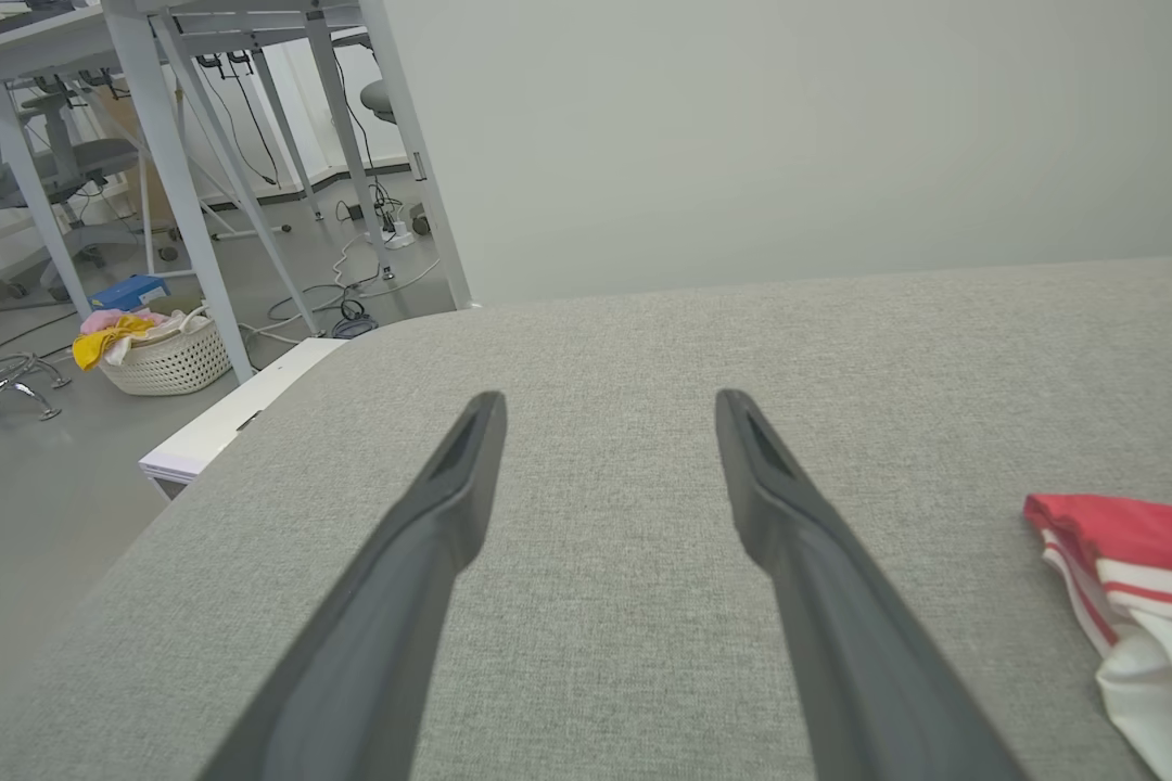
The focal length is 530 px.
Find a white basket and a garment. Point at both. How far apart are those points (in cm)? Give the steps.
White basket: at (170, 367), depth ≈ 119.9 cm
Garment: at (1169, 567), depth ≈ 16.3 cm
Offset across the image ≈ 116.3 cm
Depth offset = 119.9 − 16.3 = 103.6 cm
Distance = √(offset across the image² + depth offset²) = √(116.3² + 103.6²) = 155.8 cm
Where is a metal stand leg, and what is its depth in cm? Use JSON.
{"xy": [263, 72], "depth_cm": 203.3}
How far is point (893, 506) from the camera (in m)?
0.23
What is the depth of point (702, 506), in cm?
24.6
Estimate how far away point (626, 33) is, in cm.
55.5
